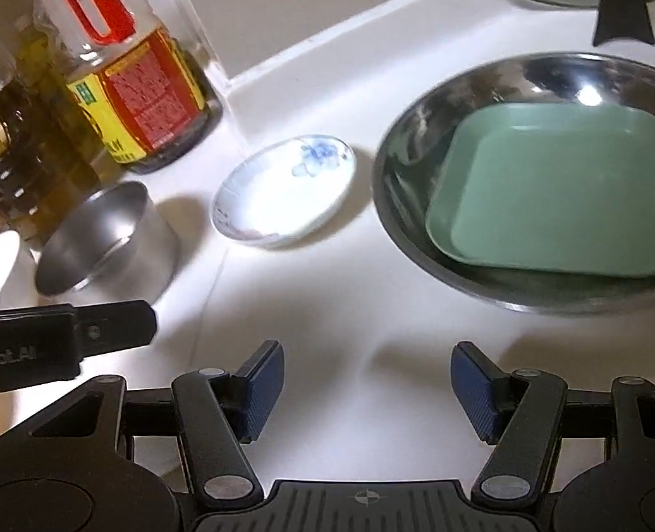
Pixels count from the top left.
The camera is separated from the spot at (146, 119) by 15.5 inches.
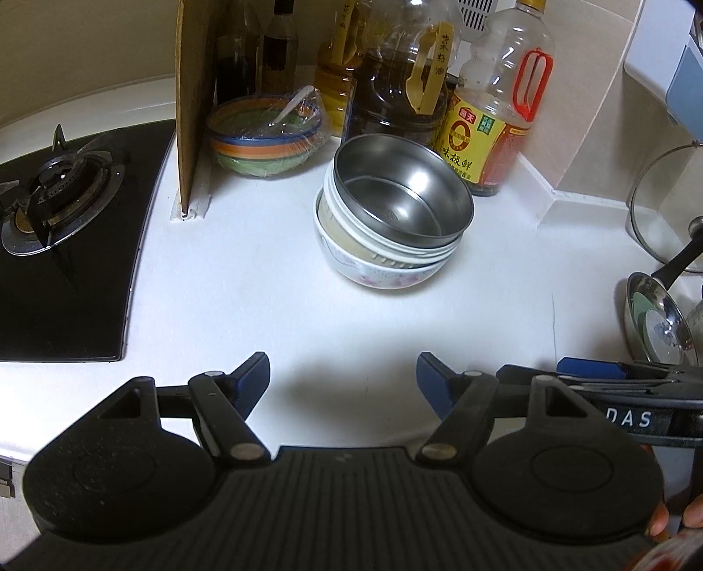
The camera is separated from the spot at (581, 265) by 14.8 inches.
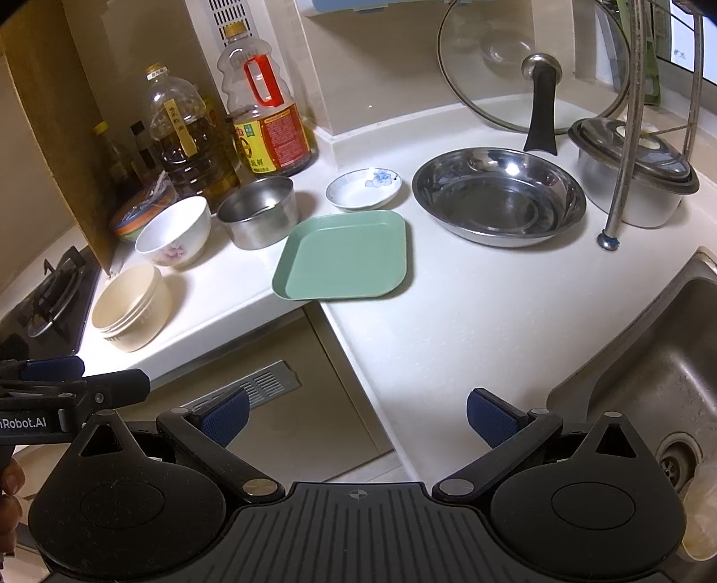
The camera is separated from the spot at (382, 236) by 14.5 inches.
